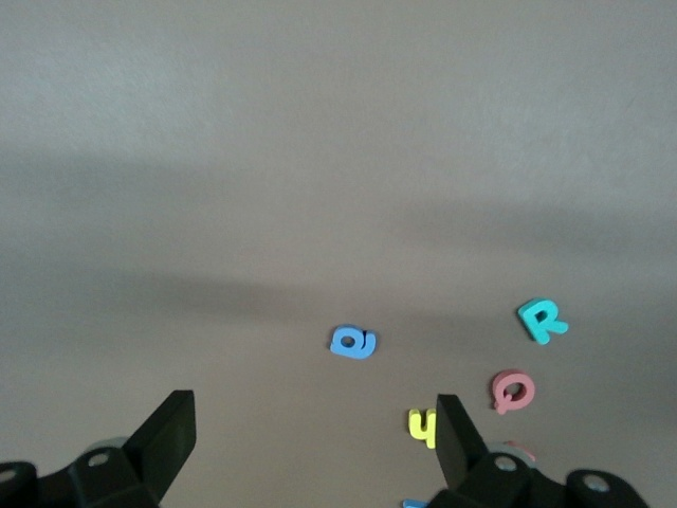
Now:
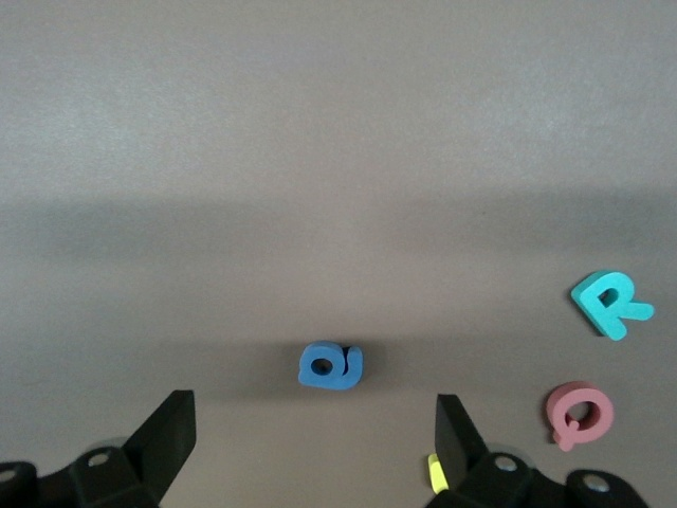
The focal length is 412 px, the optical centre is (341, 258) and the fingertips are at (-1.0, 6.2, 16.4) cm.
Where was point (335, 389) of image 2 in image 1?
[355, 358]
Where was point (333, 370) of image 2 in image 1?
[355, 345]
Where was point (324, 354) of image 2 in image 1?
[350, 333]
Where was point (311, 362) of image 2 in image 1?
[341, 338]
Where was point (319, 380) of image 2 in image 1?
[345, 351]
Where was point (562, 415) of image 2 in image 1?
[501, 390]
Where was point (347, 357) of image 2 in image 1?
[365, 337]
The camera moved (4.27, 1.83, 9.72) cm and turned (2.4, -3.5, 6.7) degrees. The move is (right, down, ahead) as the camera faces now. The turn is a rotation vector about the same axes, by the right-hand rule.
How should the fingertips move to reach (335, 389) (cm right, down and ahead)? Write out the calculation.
Match in image 1: (355, 358)
Lens distortion: small
With the camera's turn undone = (355, 358) rotated by (-2.4, 3.5, -6.7) degrees = (393, 373)
Disparity in x = 393 - 335 = 58 px
Pixels from centre = 393 - 341 = 52 px
Depth = (focal length × move right - pixels from centre × move ahead) / disparity = (412 × 4.27 - 52 × 9.72) / 58 = (1759.24 - 505.44) / 58 = 1253.8 / 58 = 21.6 cm
Right of the camera = (x - centre x) × depth / focal length = (335 - 341) × 21.6 / 412 = -0.3 cm
Down from the camera = (y - centre y) × depth / focal length = (389 - 258) × 21.6 / 412 = 6.9 cm
Offset = (right, down, depth) - fingertips = (-0.3, 6.9, 21.6) - (-1.0, 6.2, 16.4) = (0.7, 0.7, 5.2) cm
Would the fingertips close on that exact spot? no
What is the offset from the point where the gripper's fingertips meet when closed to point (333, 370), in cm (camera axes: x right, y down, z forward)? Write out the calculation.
Match in image 1: (355, 345)
Lens distortion: small
With the camera's turn undone = (355, 345) rotated by (-2.4, 3.5, -6.7) degrees = (392, 360)
Disparity in x = 392 - 333 = 59 px
Pixels from centre = 392 - 341 = 51 px
Depth = (focal length × move right - pixels from centre × move ahead) / disparity = (412 × 4.27 - 51 × 9.72) / 59 = (1759.24 - 495.72) / 59 = 1263.52 / 59 = 21.4 cm
Right of the camera = (x - centre x) × depth / focal length = (333 - 341) × 21.4 / 412 = -0.4 cm
Down from the camera = (y - centre y) × depth / focal length = (370 - 258) × 21.4 / 412 = 5.8 cm
Offset = (right, down, depth) - fingertips = (-0.4, 5.8, 21.4) - (-1.0, 6.2, 16.4) = (0.6, -0.4, 5.0) cm
Would the fingertips close on that exact spot? no
